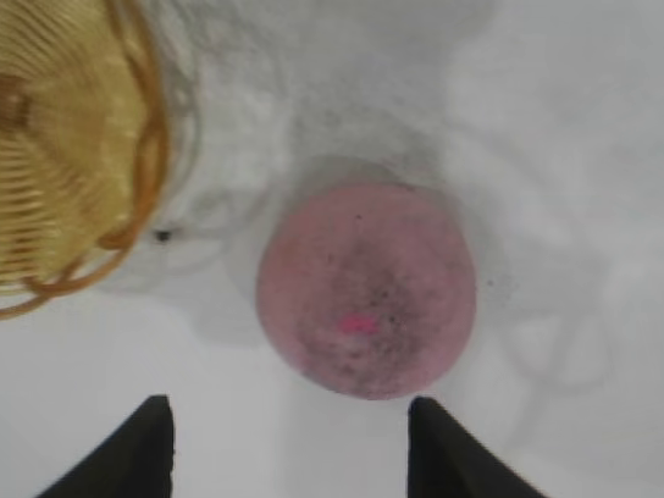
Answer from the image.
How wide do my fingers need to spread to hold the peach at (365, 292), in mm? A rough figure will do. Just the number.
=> 61
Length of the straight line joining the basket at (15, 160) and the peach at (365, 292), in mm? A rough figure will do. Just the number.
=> 115
